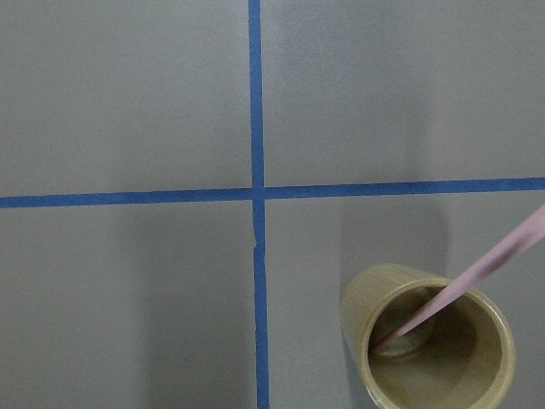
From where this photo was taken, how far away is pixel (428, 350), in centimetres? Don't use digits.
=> thirty-three centimetres
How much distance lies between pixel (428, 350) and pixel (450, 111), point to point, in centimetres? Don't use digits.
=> nineteen centimetres
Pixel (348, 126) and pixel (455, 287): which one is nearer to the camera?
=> pixel (455, 287)
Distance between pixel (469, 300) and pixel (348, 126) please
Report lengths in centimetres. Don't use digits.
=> eighteen centimetres
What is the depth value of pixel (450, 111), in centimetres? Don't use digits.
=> thirty-six centimetres
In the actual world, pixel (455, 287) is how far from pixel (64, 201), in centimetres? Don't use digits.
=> thirty-two centimetres
